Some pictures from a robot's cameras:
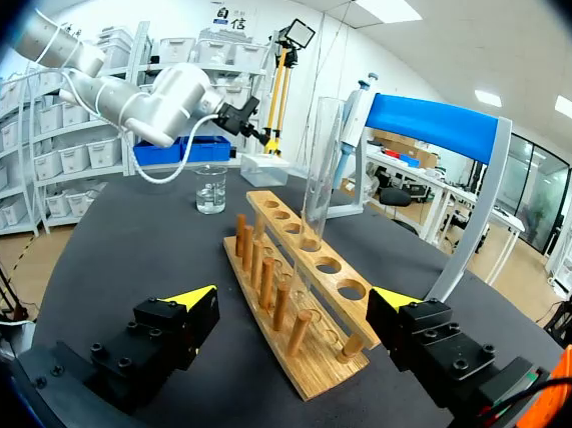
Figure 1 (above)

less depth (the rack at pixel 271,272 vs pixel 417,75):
The rack at pixel 271,272
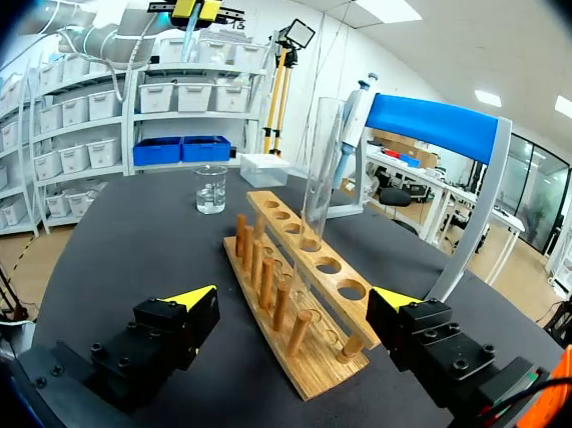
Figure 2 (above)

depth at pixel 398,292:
25.3 centimeters
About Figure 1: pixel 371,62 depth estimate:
249.8 centimeters
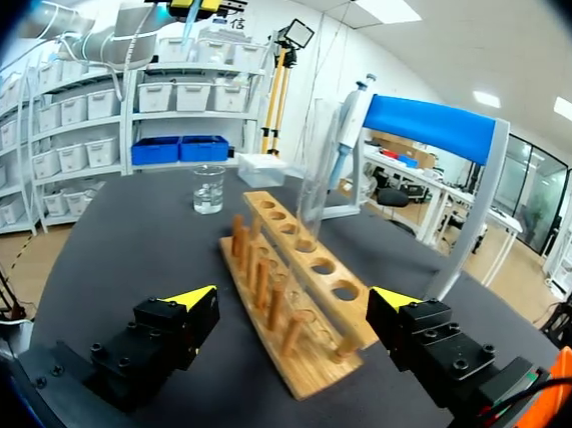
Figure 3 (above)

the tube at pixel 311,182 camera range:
16.1 centimeters
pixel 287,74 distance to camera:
178.7 centimeters
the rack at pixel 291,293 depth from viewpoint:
21.9 centimeters
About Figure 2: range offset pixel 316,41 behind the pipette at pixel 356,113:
172.5 centimeters
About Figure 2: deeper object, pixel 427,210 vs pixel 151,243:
Pixel 427,210
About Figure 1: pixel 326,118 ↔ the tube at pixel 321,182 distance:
4.8 centimeters
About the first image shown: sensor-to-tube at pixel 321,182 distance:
15.7 centimeters
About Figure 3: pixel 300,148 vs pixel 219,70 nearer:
Pixel 219,70
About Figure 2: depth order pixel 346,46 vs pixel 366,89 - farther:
Pixel 346,46
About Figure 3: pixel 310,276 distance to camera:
15.4 centimeters
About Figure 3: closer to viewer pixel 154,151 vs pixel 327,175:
Pixel 327,175
